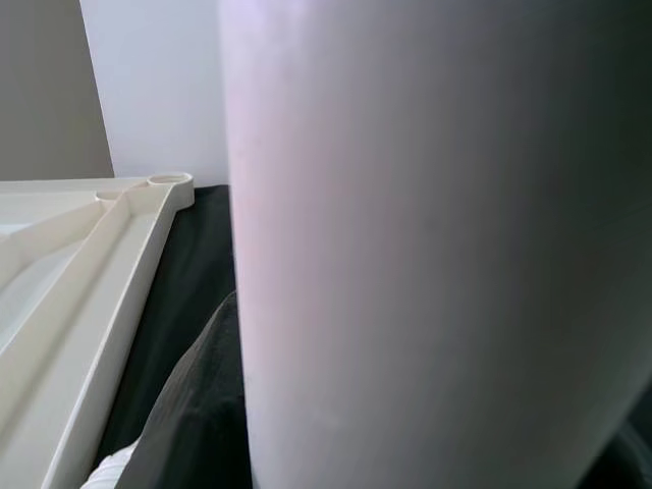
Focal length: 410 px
<question>How much extra depth does the spot at pixel (x=76, y=406) have over the spot at pixel (x=208, y=348)?
a: 12.8 centimetres
b: 20.1 centimetres
c: 49.8 centimetres
d: 31.7 centimetres</question>
<answer>a</answer>
<question>How much extra depth does the spot at pixel (x=100, y=364) have over the spot at pixel (x=323, y=440)?
a: 9.3 centimetres
b: 30.5 centimetres
c: 16.8 centimetres</question>
<answer>c</answer>
<question>How much extra depth does the spot at pixel (x=124, y=281) have over the spot at pixel (x=280, y=203)?
a: 52.3 centimetres
b: 29.5 centimetres</question>
<answer>b</answer>
<question>Less than 10 centimetres from the camera: is that where the held leg at pixel (x=429, y=245) is?
a: Yes
b: No</question>
<answer>a</answer>
<question>depth of the spot at pixel (x=355, y=84)
a: 4.4 centimetres
b: 2.5 centimetres
c: 13.6 centimetres
d: 7.8 centimetres</question>
<answer>a</answer>
